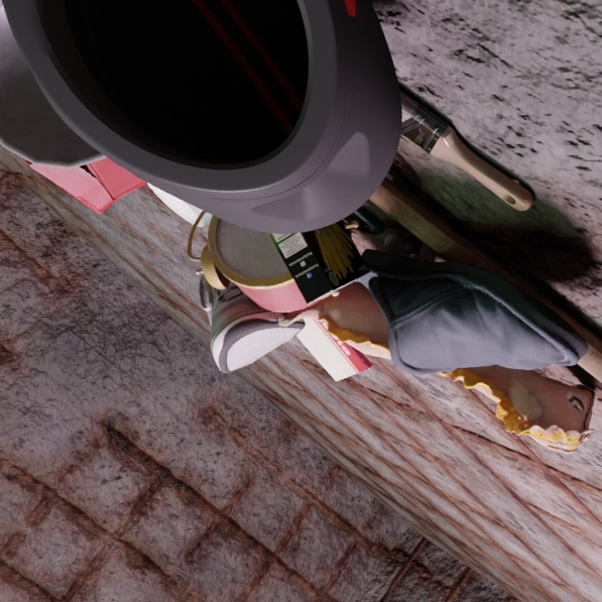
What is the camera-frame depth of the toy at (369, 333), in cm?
83.6
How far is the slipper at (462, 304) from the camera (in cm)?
71.9
